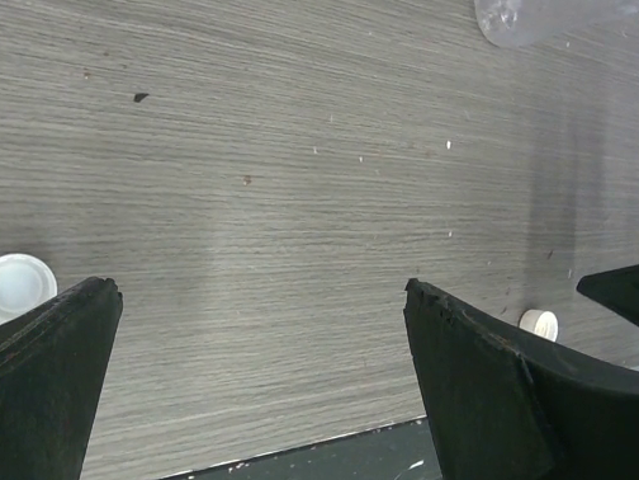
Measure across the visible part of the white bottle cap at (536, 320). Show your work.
Physical size ~ 3.0 cm
Edge pixels: (523, 315), (557, 329)
Size in pixels = sqrt((557 - 523)**2 + (329 - 315)**2) = 37 px
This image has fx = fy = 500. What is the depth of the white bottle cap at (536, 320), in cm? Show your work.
Depth = focal length * physical size / size in pixels = 500 * 3.0 / 37 = 40.5 cm
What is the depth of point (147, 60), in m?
0.239
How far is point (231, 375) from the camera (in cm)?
26.8
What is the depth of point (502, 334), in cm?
9.9
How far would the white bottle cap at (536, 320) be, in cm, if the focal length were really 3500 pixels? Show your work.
Depth = focal length * physical size / size in pixels = 3500 * 3.0 / 37 = 283.8 cm
